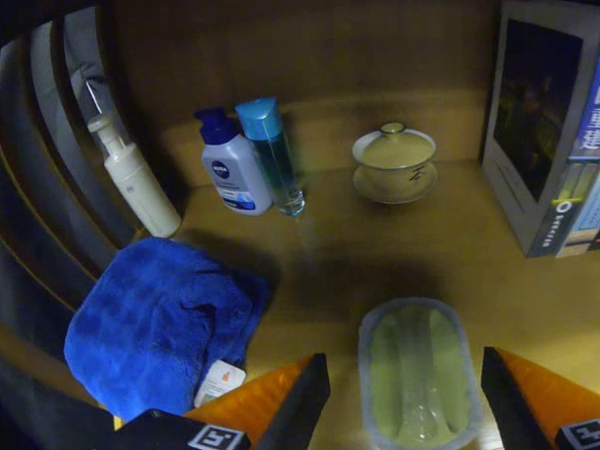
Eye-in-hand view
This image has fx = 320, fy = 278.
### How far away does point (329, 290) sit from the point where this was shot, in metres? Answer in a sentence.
Point (329, 290) has a depth from the camera of 0.276 m.

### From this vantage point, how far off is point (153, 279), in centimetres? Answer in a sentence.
Point (153, 279) sits 24.2 cm from the camera.

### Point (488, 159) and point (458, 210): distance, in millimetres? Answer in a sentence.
A string stretched from point (488, 159) to point (458, 210) would measure 86 mm.

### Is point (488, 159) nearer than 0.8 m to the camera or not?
yes

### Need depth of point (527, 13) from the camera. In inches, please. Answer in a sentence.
Point (527, 13) appears at a camera distance of 6.3 in.

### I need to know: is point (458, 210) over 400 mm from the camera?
no

